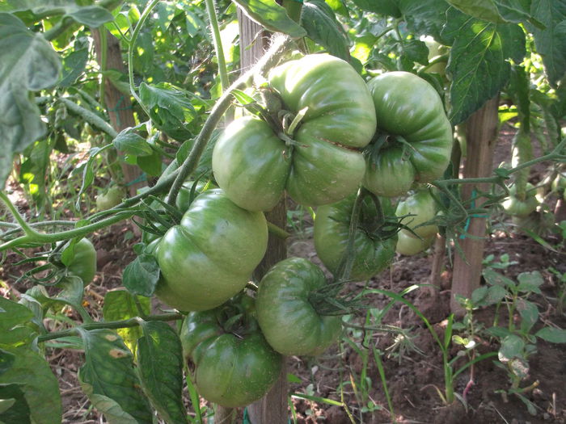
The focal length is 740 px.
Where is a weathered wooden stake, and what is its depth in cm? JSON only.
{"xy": [476, 224], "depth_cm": 88.8}
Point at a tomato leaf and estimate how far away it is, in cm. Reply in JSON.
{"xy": [479, 60], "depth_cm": 57.4}
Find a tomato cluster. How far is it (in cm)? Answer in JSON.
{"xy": [310, 175], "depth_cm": 42.3}
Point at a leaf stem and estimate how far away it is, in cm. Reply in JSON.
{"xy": [108, 325], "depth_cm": 51.8}
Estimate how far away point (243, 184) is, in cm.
42.5
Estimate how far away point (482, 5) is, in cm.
39.9
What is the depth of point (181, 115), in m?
0.551
